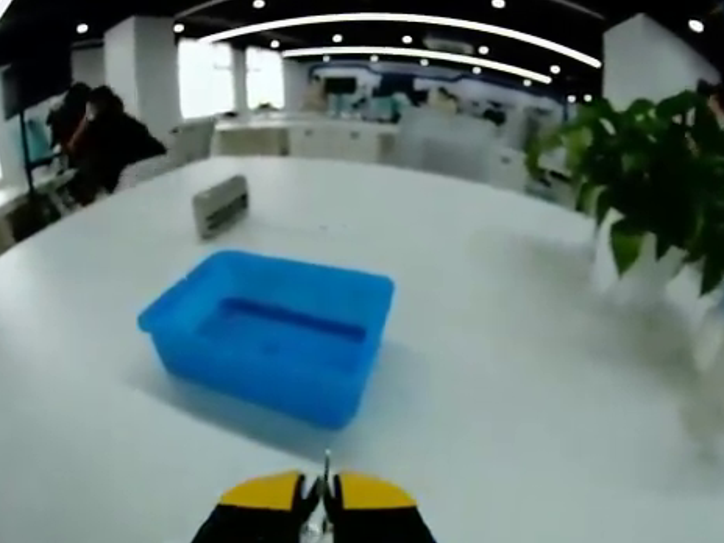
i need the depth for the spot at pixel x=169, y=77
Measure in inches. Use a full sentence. The estimated depth of the spot at pixel x=169, y=77 from the camera is 118.4 inches.
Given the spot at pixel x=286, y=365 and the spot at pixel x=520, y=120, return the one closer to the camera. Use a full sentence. Of the spot at pixel x=286, y=365 and the spot at pixel x=520, y=120, nearest the camera position is the spot at pixel x=286, y=365.
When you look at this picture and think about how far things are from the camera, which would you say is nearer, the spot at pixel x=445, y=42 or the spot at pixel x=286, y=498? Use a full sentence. Comparing how far the spot at pixel x=445, y=42 and the spot at pixel x=286, y=498 are from the camera, the nearer is the spot at pixel x=286, y=498.
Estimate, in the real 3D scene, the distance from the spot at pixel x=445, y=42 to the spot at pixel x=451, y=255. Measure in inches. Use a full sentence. Taking depth into account, the spot at pixel x=445, y=42 and the spot at pixel x=451, y=255 are 202.2 inches apart.
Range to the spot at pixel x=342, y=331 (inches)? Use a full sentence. Along the camera's viewing axis, the spot at pixel x=342, y=331 is 11.2 inches out.
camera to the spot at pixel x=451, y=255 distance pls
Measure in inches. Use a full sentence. The depth of the spot at pixel x=451, y=255 is 17.9 inches.
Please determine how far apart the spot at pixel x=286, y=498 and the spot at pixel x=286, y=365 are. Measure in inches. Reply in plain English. Straight-line distance, the spot at pixel x=286, y=498 to the spot at pixel x=286, y=365: 4.2 inches.
